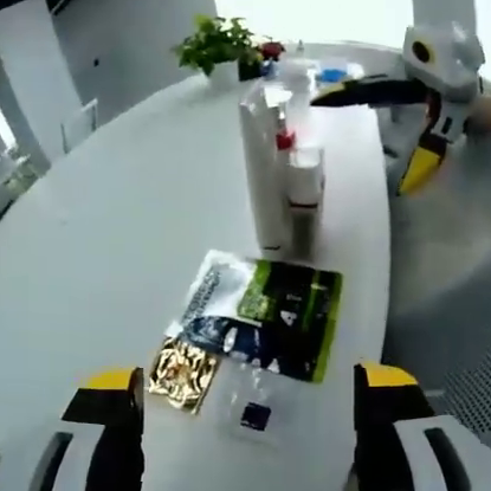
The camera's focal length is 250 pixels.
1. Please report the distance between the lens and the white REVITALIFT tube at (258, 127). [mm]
153 mm.
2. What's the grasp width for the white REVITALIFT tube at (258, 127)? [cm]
2.4 cm.
